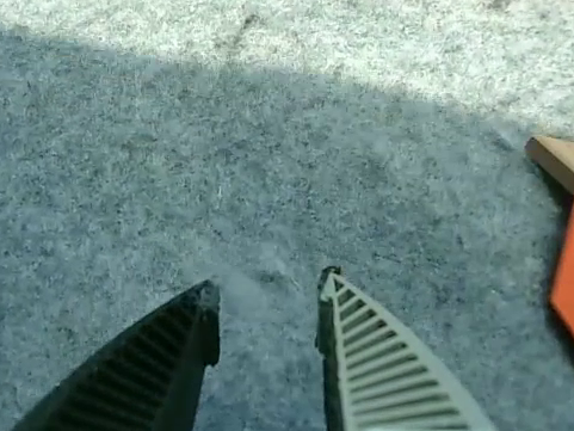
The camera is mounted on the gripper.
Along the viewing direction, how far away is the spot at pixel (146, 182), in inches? 6.9
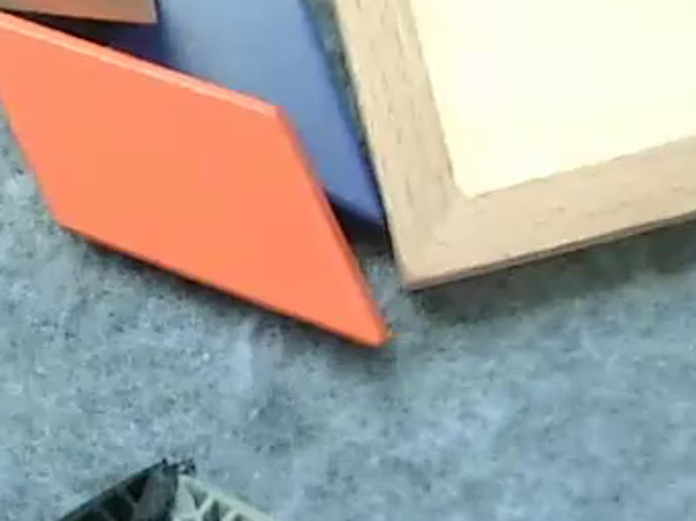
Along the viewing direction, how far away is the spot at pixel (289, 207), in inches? 4.5
